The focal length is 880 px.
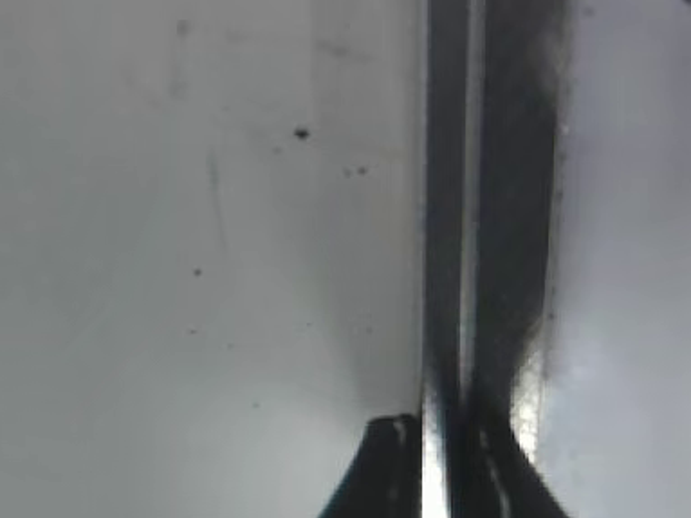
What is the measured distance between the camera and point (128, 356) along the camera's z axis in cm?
12.8

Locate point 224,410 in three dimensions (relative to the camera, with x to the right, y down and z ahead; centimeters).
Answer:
(-1.7, 2.2, 13.0)

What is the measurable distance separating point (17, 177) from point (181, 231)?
22 mm

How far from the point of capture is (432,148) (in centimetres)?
11.1

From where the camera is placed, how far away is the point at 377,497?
0.10m

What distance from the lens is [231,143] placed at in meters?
0.11

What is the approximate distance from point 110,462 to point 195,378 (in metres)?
0.02

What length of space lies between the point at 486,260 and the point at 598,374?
23mm

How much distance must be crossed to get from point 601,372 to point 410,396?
0.03 metres

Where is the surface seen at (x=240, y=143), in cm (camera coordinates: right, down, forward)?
(-1.3, -1.5, 11.4)

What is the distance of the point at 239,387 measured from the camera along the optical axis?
5.05 inches

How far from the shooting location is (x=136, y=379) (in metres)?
0.13

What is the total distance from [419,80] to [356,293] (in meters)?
0.03

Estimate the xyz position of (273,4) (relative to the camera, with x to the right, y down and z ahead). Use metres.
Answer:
(-0.009, -0.030, 0.107)

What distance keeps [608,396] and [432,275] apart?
3.1cm

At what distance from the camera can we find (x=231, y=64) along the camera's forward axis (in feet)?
0.36

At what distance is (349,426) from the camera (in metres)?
0.13

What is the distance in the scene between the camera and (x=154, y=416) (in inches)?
5.17
